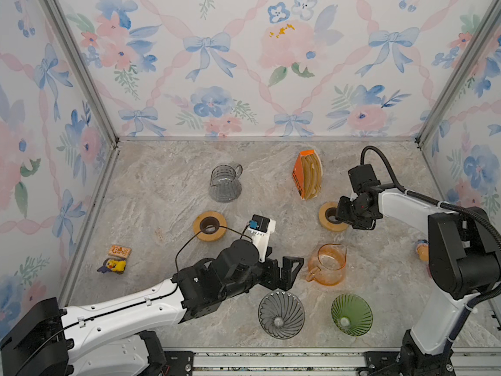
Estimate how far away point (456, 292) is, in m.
0.516
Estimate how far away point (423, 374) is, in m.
0.688
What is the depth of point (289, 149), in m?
1.222
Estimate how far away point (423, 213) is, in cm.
58.5
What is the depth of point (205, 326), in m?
0.821
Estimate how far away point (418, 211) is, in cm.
60.1
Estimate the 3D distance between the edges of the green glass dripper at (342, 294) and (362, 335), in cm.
9.7
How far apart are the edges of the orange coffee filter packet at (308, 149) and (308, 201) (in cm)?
17.0
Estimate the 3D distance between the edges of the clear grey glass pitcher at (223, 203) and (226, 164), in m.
0.126
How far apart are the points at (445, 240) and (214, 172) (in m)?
0.676
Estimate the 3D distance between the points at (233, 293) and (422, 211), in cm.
39.0
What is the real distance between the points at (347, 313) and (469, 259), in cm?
40.6
